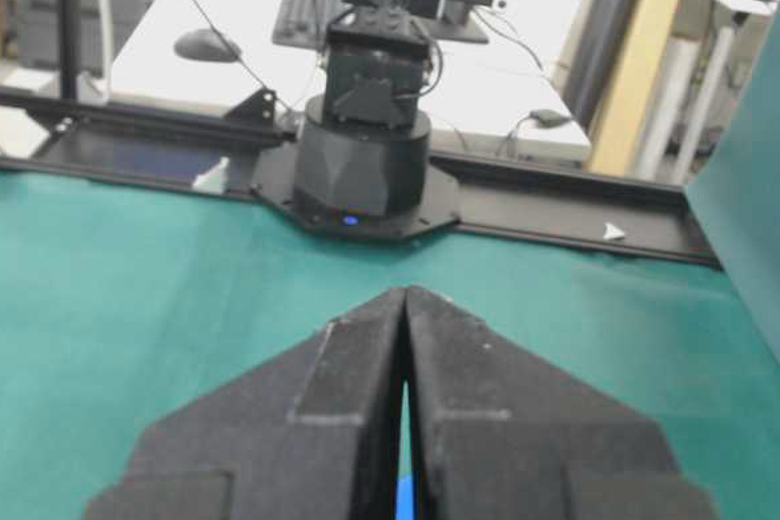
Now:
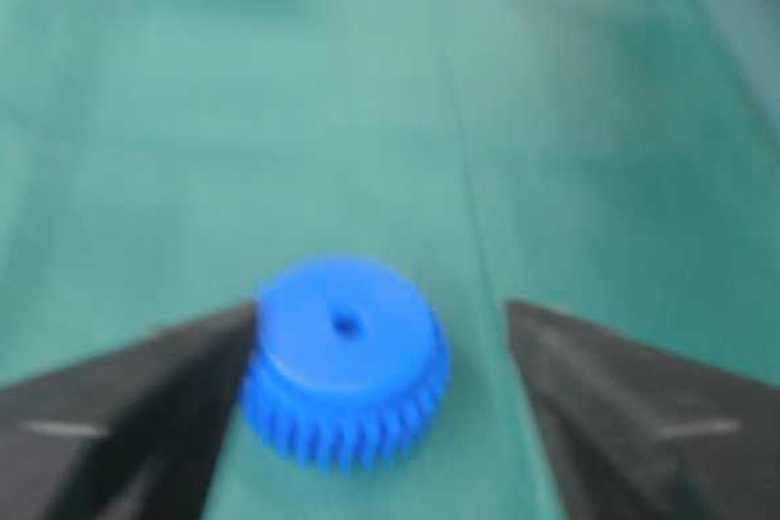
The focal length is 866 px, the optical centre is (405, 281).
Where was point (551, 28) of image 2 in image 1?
[611, 303]
